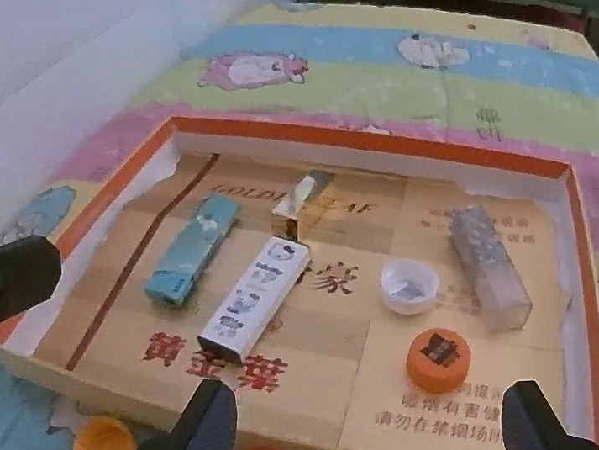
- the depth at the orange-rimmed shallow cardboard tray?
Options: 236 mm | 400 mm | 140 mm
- 236 mm
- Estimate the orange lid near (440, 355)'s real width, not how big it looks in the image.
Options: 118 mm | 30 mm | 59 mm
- 30 mm
